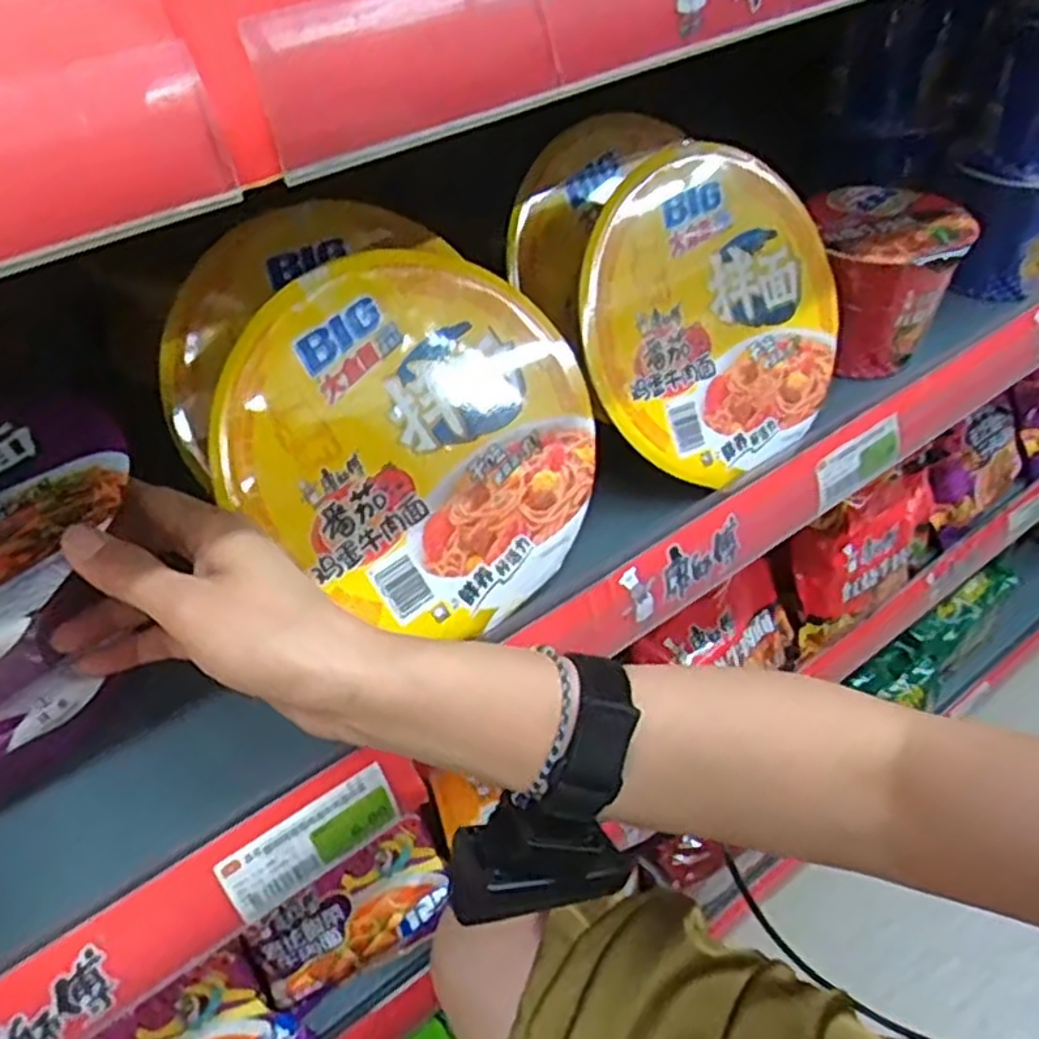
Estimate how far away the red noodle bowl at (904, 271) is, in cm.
54.8
